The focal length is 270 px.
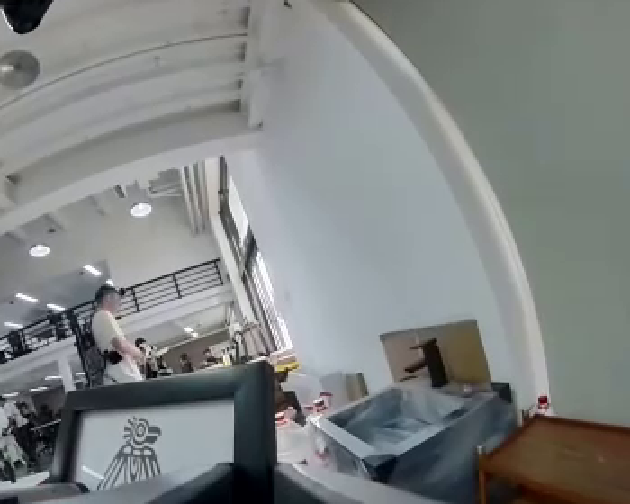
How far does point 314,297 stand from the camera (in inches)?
82.43

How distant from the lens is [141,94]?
61.80 inches

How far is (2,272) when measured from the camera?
11.045 feet

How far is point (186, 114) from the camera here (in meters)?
1.928

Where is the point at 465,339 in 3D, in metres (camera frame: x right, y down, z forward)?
(0.520, 0.267, 0.869)

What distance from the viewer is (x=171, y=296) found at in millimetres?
4801

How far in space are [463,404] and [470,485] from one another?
230 mm

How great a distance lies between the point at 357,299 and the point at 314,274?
542 millimetres

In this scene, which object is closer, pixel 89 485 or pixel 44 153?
pixel 89 485

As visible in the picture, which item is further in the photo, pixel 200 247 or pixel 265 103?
pixel 200 247

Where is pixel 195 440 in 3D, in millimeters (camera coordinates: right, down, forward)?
(-51, 82, 93)

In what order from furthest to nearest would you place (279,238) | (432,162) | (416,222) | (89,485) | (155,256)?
(155,256) → (279,238) → (416,222) → (432,162) → (89,485)

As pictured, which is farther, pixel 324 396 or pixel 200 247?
pixel 200 247

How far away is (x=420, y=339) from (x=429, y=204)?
1.745ft

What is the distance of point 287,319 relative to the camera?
2.929 meters

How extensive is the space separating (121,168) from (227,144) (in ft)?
2.662

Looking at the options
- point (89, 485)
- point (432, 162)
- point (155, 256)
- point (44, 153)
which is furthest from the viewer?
point (155, 256)

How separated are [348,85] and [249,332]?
4.396 metres

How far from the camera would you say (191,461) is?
0.286ft

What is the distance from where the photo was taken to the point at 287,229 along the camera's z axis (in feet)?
7.440

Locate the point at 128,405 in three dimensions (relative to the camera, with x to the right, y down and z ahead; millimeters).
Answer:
(-93, 74, 101)

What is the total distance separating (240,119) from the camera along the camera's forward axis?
211.2 centimetres

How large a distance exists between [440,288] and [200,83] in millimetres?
1943
